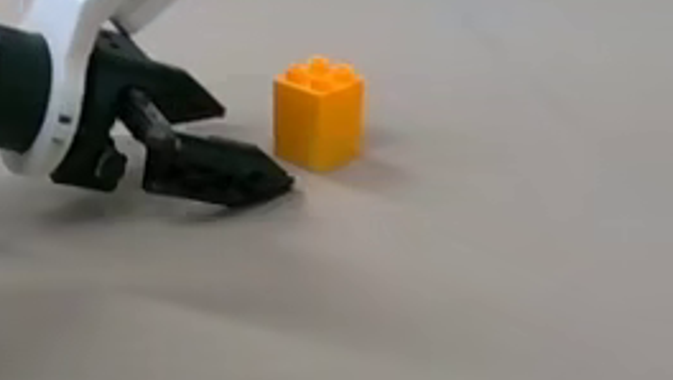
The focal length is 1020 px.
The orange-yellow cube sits 0.453 m from the camera.
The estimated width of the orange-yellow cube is 0.040 m.
